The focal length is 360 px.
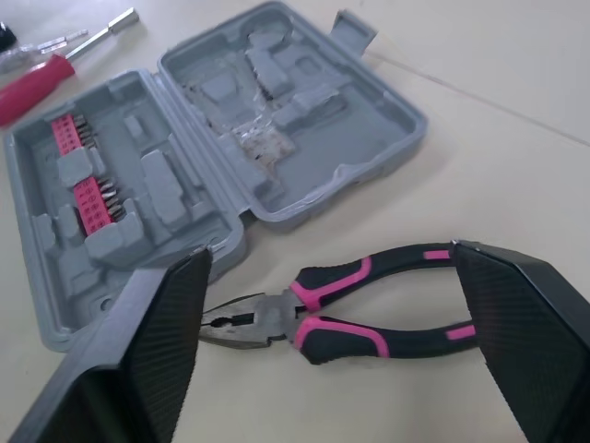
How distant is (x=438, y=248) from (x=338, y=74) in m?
0.163

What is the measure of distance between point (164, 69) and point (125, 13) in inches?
6.74

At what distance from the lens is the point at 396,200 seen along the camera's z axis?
23.1cm

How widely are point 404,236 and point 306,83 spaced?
0.147 m

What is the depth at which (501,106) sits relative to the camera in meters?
0.259

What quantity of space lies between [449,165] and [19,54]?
475 mm

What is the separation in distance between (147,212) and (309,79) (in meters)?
0.160

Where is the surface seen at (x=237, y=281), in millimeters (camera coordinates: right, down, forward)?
(-36, 36, 218)

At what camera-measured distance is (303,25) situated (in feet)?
0.980

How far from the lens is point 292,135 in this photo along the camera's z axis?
265 mm

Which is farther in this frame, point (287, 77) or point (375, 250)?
point (287, 77)

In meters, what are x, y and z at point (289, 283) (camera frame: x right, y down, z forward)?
(-0.004, 0.036, 0.212)

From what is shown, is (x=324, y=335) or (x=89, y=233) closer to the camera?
(x=324, y=335)

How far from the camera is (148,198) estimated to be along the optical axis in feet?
0.802

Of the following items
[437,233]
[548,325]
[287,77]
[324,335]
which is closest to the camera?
[548,325]

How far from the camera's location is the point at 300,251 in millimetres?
223

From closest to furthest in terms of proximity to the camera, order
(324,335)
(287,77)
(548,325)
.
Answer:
1. (548,325)
2. (324,335)
3. (287,77)

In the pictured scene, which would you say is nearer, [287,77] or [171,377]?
[171,377]

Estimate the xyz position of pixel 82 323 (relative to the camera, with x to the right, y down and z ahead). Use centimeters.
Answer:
(-12.4, 5.8, 20.7)

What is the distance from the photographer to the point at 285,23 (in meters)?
0.312

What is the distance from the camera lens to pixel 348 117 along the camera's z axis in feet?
0.880

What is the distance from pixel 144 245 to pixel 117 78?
0.161 metres

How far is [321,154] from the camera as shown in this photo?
25.5 centimetres
